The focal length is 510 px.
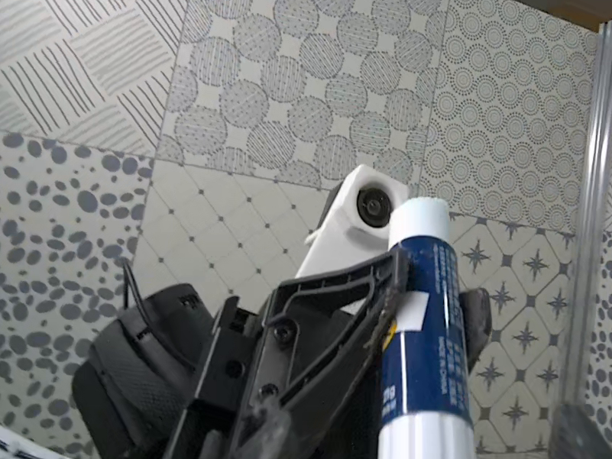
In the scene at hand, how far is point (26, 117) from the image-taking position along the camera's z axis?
650mm

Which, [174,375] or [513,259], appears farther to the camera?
[513,259]

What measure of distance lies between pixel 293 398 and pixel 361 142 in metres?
0.579

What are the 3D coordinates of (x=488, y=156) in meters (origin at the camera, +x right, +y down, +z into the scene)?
(0.287, -0.105, 0.765)

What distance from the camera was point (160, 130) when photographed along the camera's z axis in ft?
2.211

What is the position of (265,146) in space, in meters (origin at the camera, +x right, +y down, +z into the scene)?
(-0.049, -0.105, 0.698)

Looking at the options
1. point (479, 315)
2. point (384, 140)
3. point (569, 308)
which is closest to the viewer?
point (479, 315)

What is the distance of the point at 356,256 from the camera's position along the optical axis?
0.255 meters

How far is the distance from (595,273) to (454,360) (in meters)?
0.798

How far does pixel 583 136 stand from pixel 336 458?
792 mm

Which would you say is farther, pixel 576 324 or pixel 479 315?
pixel 576 324

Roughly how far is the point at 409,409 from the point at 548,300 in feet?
2.576

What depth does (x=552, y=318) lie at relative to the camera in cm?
82.4

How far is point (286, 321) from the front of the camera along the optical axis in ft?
0.668

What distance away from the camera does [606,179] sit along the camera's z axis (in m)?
0.786

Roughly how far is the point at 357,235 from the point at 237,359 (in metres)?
0.078

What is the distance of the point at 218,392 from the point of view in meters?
0.201

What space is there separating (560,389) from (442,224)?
0.806 meters

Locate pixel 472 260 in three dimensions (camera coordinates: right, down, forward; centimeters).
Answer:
(26.1, 4.6, 78.3)

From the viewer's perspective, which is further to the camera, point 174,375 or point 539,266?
point 539,266

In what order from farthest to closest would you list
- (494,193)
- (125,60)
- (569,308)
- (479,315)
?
(569,308)
(494,193)
(125,60)
(479,315)

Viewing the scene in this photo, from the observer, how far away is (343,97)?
70.7 cm

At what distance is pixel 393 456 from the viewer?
13.1 cm
